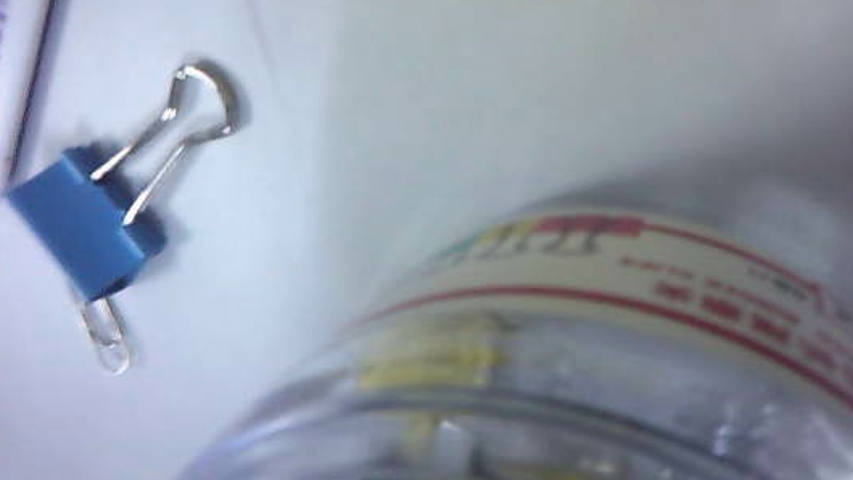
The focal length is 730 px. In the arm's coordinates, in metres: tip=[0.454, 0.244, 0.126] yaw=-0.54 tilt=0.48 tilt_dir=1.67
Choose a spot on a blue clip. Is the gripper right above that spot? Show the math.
Blue clip: pixel (82, 211)
Where the gripper would land: (513, 358)
Offset right in the image ≈ -0.082 m
Offset up in the image ≈ 0.021 m
Image right, in the arm's axes = (cos(yaw), sin(yaw)) = (cos(-0.54), sin(-0.54)) = (0.858, -0.514)
Image up, in the arm's axes = (-sin(yaw), cos(yaw)) = (0.514, 0.858)
Move = offset right × image right + offset up × image up = -0.082 × (0.858, -0.514) + 0.021 × (0.514, 0.858) = (-0.060, 0.060) m
Goal = tip + move = (0.454, 0.244) + (-0.060, 0.060) = (0.394, 0.304) m
Distance to move = √((-0.060)² + 0.060²) = 0.085 m
Lined up (within 0.02 m)? 0.085 ≥ 0.02, so no
